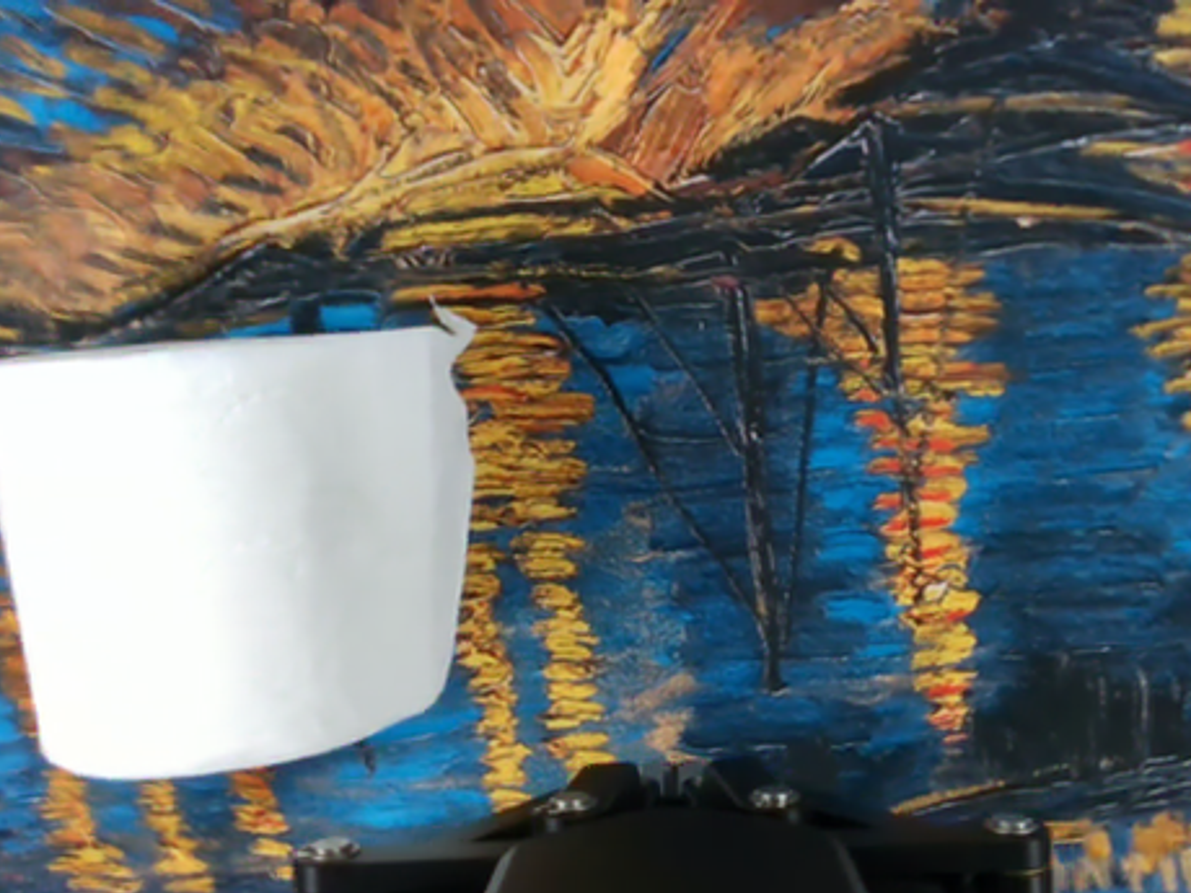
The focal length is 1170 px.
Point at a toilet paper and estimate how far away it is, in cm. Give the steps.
Pixel: (236, 474)
Endpoints: (221, 341), (263, 764)
Span in pixels = √((263 − 221)² + (764 − 341)²) = 425 px
Physical span ≈ 10.8 cm
Depth = focal length × physical span ÷ span in pixels = 1170 × 10.8 ÷ 425 = 29.7 cm
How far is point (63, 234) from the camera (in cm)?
37.5
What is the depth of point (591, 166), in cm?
37.9
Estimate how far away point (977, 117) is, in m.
0.378
